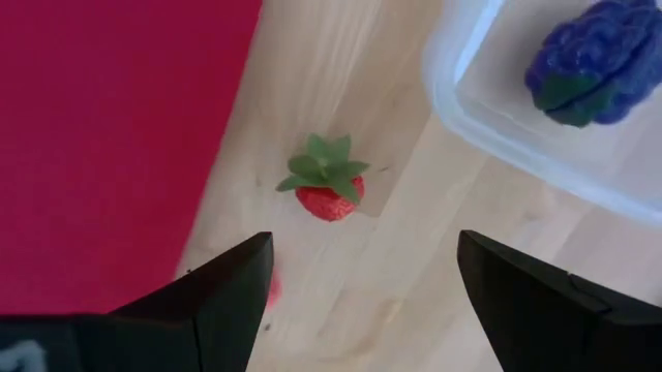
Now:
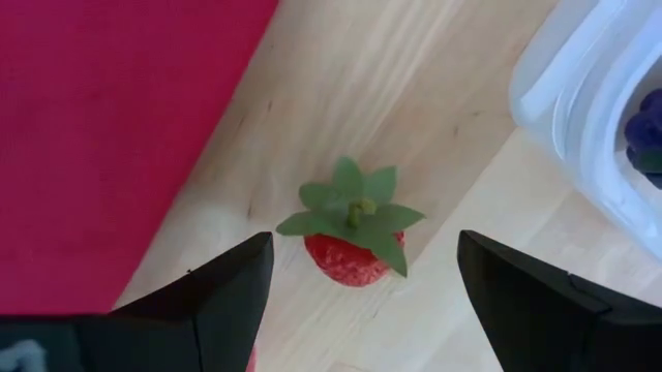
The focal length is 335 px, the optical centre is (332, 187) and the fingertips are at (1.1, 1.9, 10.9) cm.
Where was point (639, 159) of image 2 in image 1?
[540, 97]
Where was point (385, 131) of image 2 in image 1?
[342, 108]
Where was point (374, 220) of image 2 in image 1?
[337, 173]
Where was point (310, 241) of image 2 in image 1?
[299, 193]
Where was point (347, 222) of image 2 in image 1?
[320, 177]
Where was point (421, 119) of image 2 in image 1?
[367, 96]
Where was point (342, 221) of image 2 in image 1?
[317, 177]
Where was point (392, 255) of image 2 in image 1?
[350, 193]
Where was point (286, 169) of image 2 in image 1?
[277, 146]
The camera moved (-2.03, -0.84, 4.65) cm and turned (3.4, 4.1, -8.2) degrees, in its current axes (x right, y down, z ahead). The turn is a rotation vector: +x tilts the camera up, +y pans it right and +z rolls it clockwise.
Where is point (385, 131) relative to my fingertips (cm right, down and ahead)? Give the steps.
Match in image 1: (342, 108)
Lens distortion: small
Without the rotation = (342, 108) rotated by (-3.4, -4.1, 8.2) degrees = (328, 129)
Parallax in x = 328 - 385 = -57 px
Pixels from centre = 328 - 332 = -4 px
Depth = (focal length * move right - pixels from centre * move ahead) / parallax = (335 * (-2.03) - (-4) * 4.65) / (-57) = (-680.05 - (-18.6)) / (-57) = -661.45 / (-57) = 11.6 cm
Right of the camera = (x - centre x) * depth / focal length = (385 - 332) * 11.6 / 335 = 1.8 cm
Down from the camera = (y - centre y) * depth / focal length = (131 - 187) * 11.6 / 335 = -1.9 cm
Offset = (right, down, depth) - fingertips = (1.8, -1.9, 11.6) - (1.1, 1.9, 10.9) = (0.7, -3.8, 0.7) cm
Is that point where the fingertips would close? no
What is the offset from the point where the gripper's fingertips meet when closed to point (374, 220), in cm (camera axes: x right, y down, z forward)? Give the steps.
Match in image 1: (337, 173)
Lens distortion: small
Without the rotation = (337, 173) rotated by (-3.4, -4.1, 8.2) degrees = (314, 192)
Parallax in x = 314 - 374 = -60 px
Pixels from centre = 314 - 332 = -18 px
Depth = (focal length * move right - pixels from centre * move ahead) / parallax = (335 * (-2.03) - (-18) * 4.65) / (-60) = (-680.05 - (-83.7)) / (-60) = -596.35 / (-60) = 9.9 cm
Right of the camera = (x - centre x) * depth / focal length = (374 - 332) * 9.9 / 335 = 1.2 cm
Down from the camera = (y - centre y) * depth / focal length = (220 - 187) * 9.9 / 335 = 1.0 cm
Offset = (right, down, depth) - fingertips = (1.2, 1.0, 9.9) - (1.1, 1.9, 10.9) = (0.1, -0.9, -1.0) cm
Is that point where the fingertips would close? maybe
